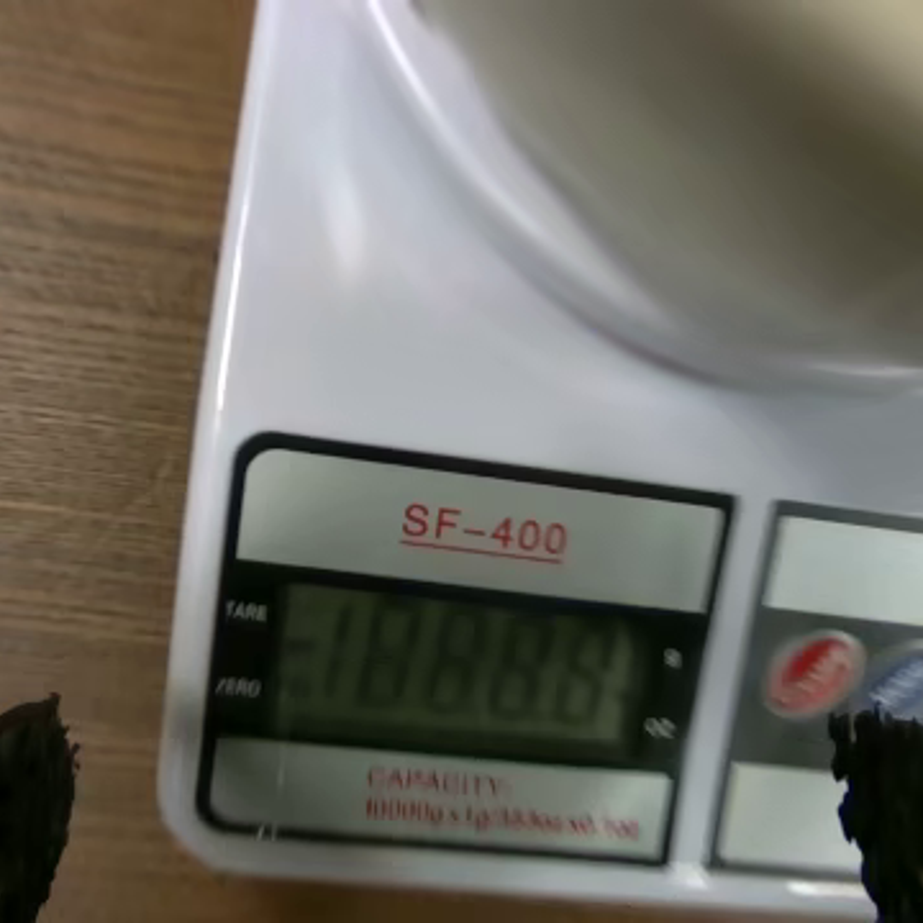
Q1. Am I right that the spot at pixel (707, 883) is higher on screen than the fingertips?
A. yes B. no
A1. B

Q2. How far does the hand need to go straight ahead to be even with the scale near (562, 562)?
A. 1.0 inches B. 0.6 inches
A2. A

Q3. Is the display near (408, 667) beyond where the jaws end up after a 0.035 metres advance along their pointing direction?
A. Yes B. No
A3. B

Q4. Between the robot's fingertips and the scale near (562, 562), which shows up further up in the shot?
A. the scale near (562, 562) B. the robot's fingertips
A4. A

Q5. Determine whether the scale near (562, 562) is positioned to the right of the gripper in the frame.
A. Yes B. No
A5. A

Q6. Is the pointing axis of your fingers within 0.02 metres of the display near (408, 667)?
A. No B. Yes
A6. B

